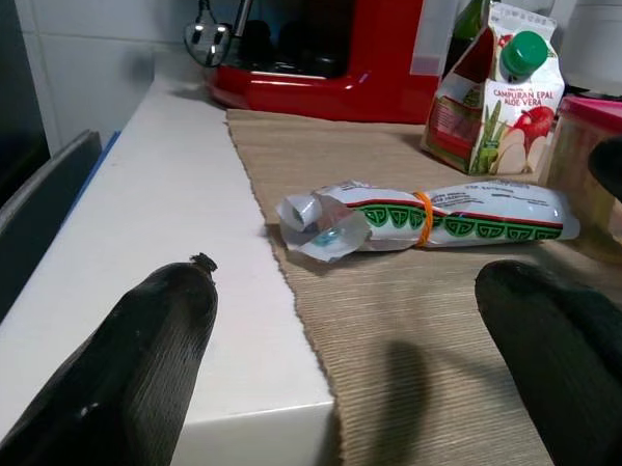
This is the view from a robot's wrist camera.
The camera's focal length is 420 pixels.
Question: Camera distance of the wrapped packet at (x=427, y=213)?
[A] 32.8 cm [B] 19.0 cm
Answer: [B]

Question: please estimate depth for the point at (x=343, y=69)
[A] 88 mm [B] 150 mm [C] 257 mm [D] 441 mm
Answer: [D]

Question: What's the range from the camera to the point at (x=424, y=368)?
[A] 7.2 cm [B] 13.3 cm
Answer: [B]

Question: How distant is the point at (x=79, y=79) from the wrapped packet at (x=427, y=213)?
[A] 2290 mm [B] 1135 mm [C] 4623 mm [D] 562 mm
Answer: [D]

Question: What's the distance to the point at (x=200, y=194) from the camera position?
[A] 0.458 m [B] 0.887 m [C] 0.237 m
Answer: [C]

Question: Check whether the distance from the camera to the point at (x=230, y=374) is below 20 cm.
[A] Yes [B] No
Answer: [A]

